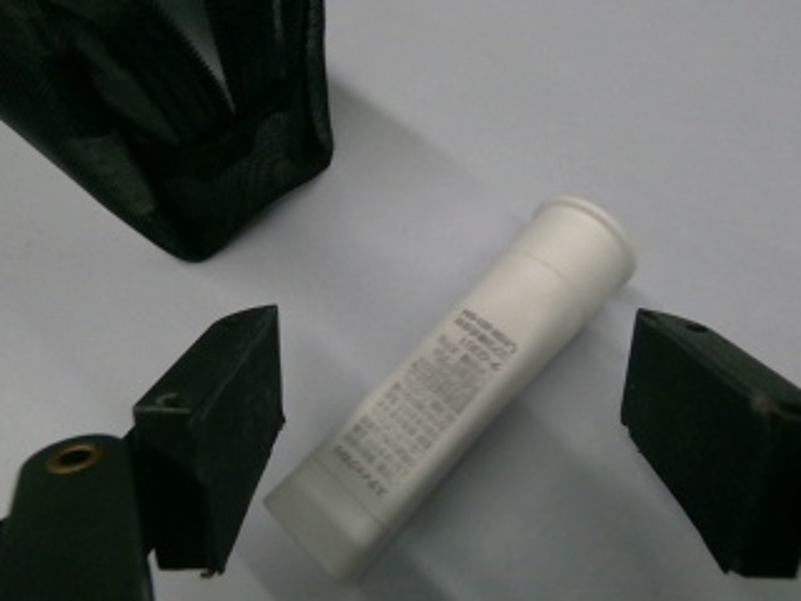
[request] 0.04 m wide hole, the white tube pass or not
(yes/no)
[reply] yes
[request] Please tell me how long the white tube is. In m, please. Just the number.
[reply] 0.088
